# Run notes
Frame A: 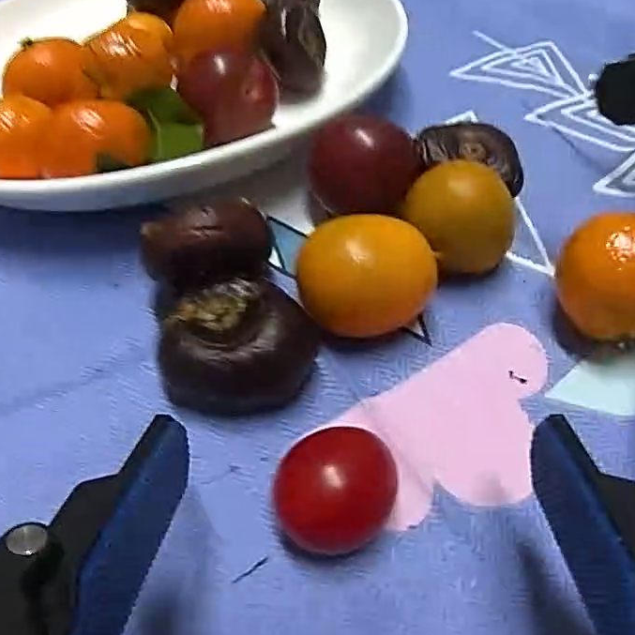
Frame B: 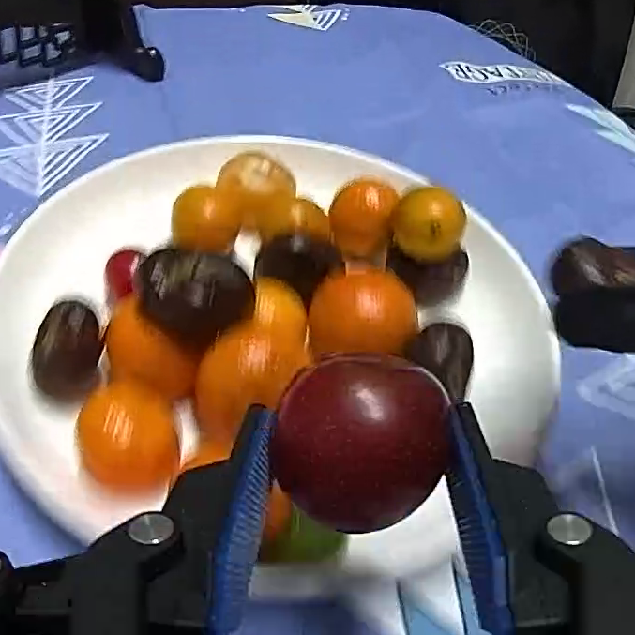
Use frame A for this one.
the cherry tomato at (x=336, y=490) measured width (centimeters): 3.0
